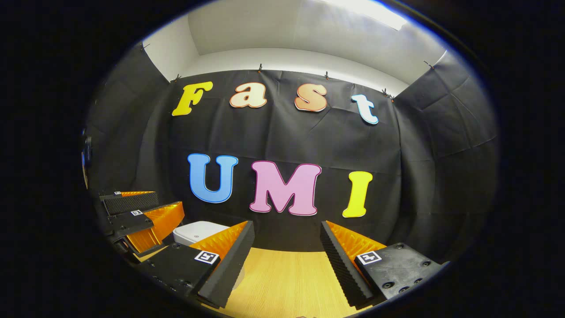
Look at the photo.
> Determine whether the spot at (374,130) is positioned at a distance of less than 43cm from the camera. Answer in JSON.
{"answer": false}
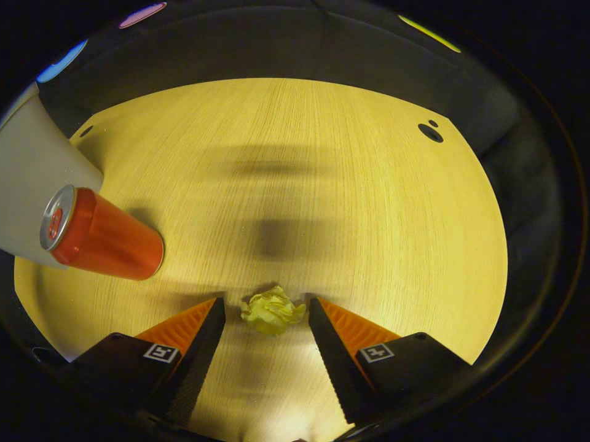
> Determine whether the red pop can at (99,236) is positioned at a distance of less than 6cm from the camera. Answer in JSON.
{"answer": false}
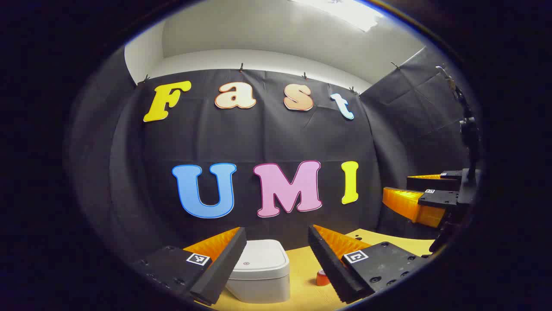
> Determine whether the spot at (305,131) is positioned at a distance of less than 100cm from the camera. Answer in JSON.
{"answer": true}
